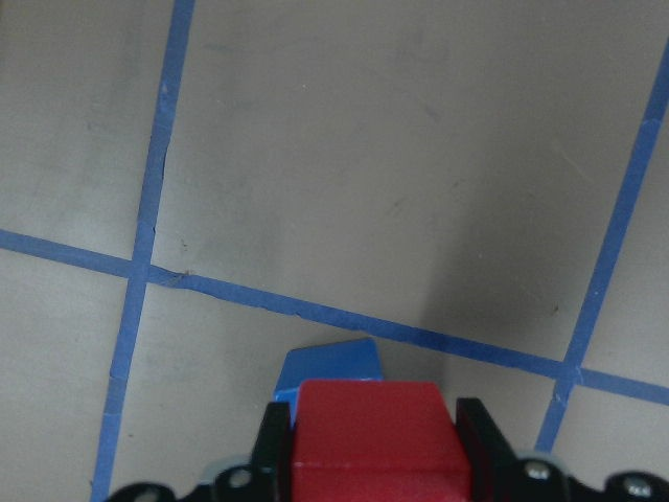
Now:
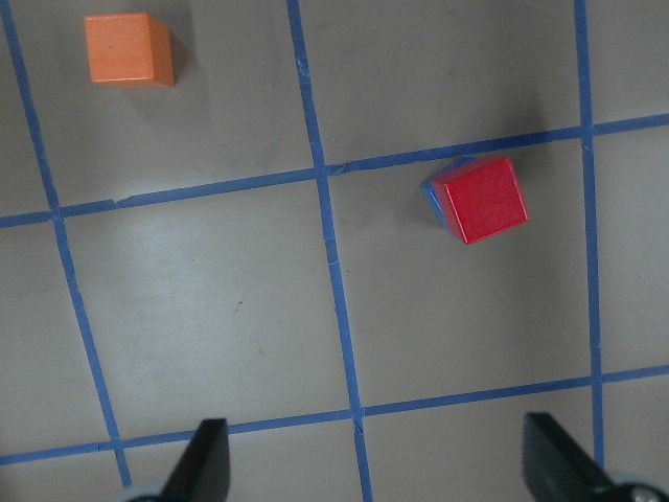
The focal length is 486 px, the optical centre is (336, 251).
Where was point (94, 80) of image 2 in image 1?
out of view
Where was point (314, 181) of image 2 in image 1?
[124, 281]
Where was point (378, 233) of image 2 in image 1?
[198, 398]
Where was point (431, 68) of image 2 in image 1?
[369, 185]
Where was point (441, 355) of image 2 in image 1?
out of view
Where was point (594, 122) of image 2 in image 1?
[583, 365]
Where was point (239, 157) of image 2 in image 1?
[17, 197]
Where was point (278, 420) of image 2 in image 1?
out of view
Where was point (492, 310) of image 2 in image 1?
out of view
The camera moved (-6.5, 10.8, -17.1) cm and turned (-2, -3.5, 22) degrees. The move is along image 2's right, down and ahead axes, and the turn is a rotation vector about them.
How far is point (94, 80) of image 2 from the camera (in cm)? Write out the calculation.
Match in image 1: out of view, so can't triangulate
Depth ~ 37.5 cm
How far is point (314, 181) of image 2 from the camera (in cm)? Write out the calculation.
Match in image 1: (124, 281)
Lens distortion: small
Corrected for the turn = (124, 281) rotated by (2, 3.5, -22) degrees = (181, 333)
Parallax in y = 333 - 181 = 152 px
Pixels from centre = 333 - 251 = 82 px
Depth = (focal length * move down - pixels from centre * move ahead) / parallax = (486 * 10.8 - 82 * (-17.1)) / 152 = (5248.8 - (-1402.2)) / 152 = 6651 / 152 = 43.8 cm
